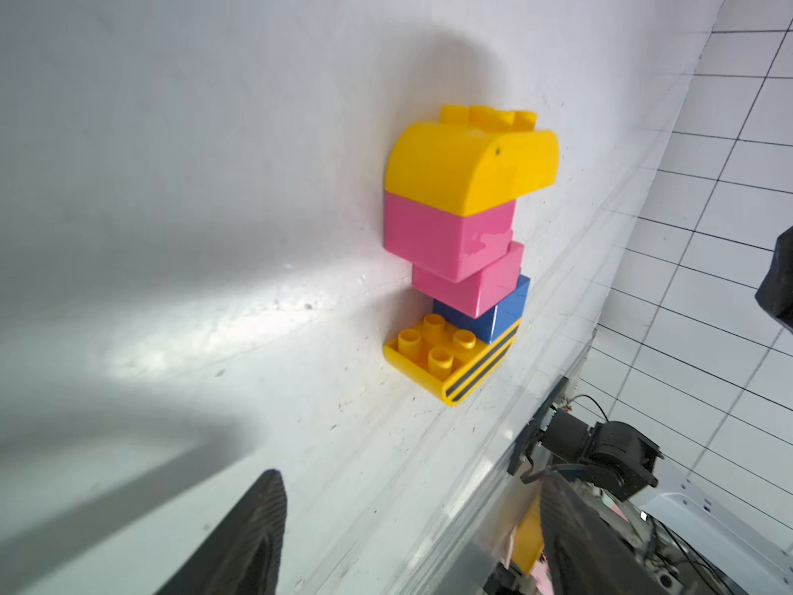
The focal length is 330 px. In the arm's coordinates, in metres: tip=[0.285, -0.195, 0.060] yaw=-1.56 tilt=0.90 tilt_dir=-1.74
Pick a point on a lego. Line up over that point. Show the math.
Lego: pixel (465, 164)
Spot straight below the gripper: (317, 403)
Offset right in the image ≈ 0.042 m
Offset up in the image ≈ 0.072 m
Image right, in the arm's axes = (cos(yaw), sin(yaw)) = (cos(-1.56), sin(-1.56)) = (0.011, -1.000)
Image up, in the arm's axes = (-sin(yaw), cos(yaw)) = (1.000, 0.011)
Move = offset right × image right + offset up × image up = 0.042 × (0.011, -1.000) + 0.072 × (1.000, 0.011) = (0.072, -0.041) m
New position = tip + move = (0.285, -0.195) + (0.072, -0.041) = (0.357, -0.236) m
Distance to move = √(0.072² + (-0.041)²) = 0.083 m
Lined up to begin with (within 0.02 m)? 0.083 ≥ 0.02, so no
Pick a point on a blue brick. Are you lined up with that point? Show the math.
Blue brick: pixel (501, 317)
Spot straight below the gripper: (317, 403)
Offset right in the image ≈ 0.070 m
Offset up in the image ≈ 0.009 m
Image right, in the arm's axes = (cos(yaw), sin(yaw)) = (cos(-1.56), sin(-1.56)) = (0.011, -1.000)
Image up, in the arm's axes = (-sin(yaw), cos(yaw)) = (1.000, 0.011)
Move = offset right × image right + offset up × image up = 0.070 × (0.011, -1.000) + 0.009 × (1.000, 0.011) = (0.010, -0.070) m
New position = tip + move = (0.285, -0.195) + (0.010, -0.070) = (0.295, -0.265) m
Distance to move = √(0.010² + (-0.070)²) = 0.071 m
Lined up (within 0.02 m)? 0.071 ≥ 0.02, so no
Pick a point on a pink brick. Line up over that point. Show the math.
Pink brick: pixel (448, 244)
Spot straight below the gripper: (317, 403)
Offset right in the image ≈ 0.037 m
Offset up in the image ≈ 0.052 m
Image right, in the arm's axes = (cos(yaw), sin(yaw)) = (cos(-1.56), sin(-1.56)) = (0.011, -1.000)
Image up, in the arm's axes = (-sin(yaw), cos(yaw)) = (1.000, 0.011)
Move = offset right × image right + offset up × image up = 0.037 × (0.011, -1.000) + 0.052 × (1.000, 0.011) = (0.052, -0.036) m
New position = tip + move = (0.285, -0.195) + (0.052, -0.036) = (0.337, -0.231) m
Distance to move = √(0.052² + (-0.036)²) = 0.063 m
Lined up to begin with (within 0.02 m)? 0.063 ≥ 0.02, so no
